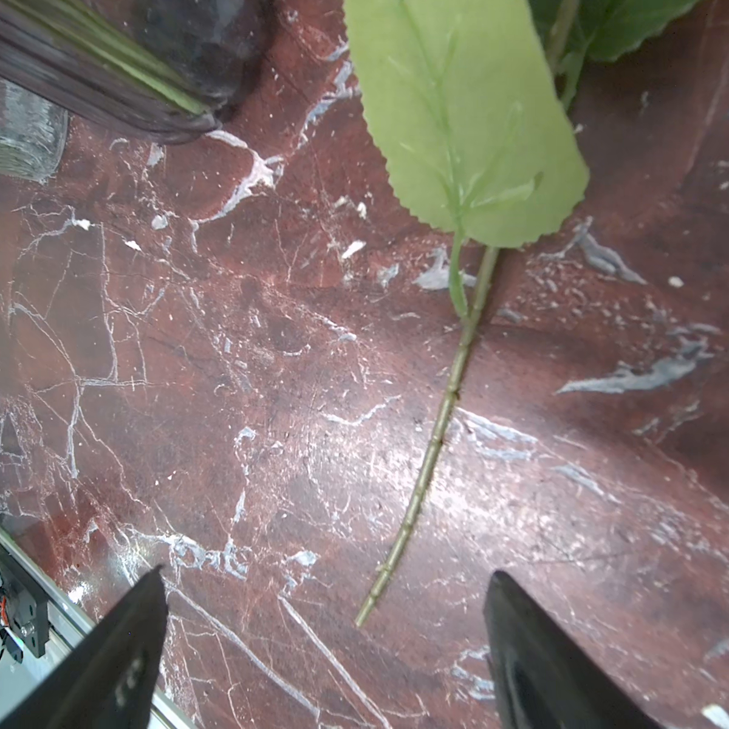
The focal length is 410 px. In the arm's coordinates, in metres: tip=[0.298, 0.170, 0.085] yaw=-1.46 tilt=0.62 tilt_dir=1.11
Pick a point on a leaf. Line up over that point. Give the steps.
Leaf: at (463, 112)
Where the gripper would land: (424, 474)
Offset right in the image ≈ 0.019 m
Offset up in the image ≈ 0.102 m
Image right, in the arm's axes = (cos(yaw), sin(yaw)) = (cos(-1.46), sin(-1.46)) = (0.111, -0.994)
Image up, in the arm's axes = (-sin(yaw), cos(yaw)) = (0.994, 0.111)
Move = offset right × image right + offset up × image up = 0.019 × (0.111, -0.994) + 0.102 × (0.994, 0.111) = (0.103, -0.008) m
Goal = tip + move = (0.298, 0.170) + (0.103, -0.008) = (0.401, 0.162) m
Distance to move = √(0.103² + (-0.008)²) = 0.103 m
Lined up before the move (within 0.02 m)? 0.103 ≥ 0.02, so no
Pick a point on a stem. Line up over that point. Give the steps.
Stem: at (472, 320)
Where the gripper would land: (424, 474)
Offset right in the image ≈ 0.015 m
Offset up in the image ≈ 0.056 m
Image right, in the arm's axes = (cos(yaw), sin(yaw)) = (cos(-1.46), sin(-1.46)) = (0.111, -0.994)
Image up, in the arm's axes = (-sin(yaw), cos(yaw)) = (0.994, 0.111)
Move = offset right × image right + offset up × image up = 0.015 × (0.111, -0.994) + 0.056 × (0.994, 0.111) = (0.057, -0.009) m
Goal = tip + move = (0.298, 0.170) + (0.057, -0.009) = (0.355, 0.161) m
Distance to move = √(0.057² + (-0.009)²) = 0.058 m
Lined up before the move (within 0.02 m)? 0.058 ≥ 0.02, so no
